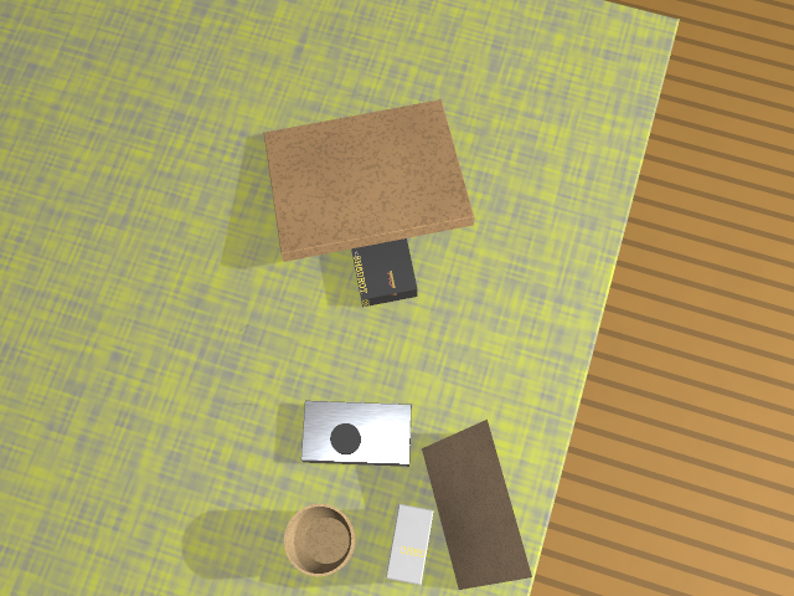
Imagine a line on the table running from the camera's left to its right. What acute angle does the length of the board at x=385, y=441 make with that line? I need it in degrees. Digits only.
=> 2
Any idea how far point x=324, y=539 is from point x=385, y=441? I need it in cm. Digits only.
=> 8.2
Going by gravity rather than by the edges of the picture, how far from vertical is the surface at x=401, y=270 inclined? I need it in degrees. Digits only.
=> 90
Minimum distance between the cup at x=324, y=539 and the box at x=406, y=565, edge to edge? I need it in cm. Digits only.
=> 2.5
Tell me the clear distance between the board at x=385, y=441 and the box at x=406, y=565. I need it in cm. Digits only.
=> 3.0
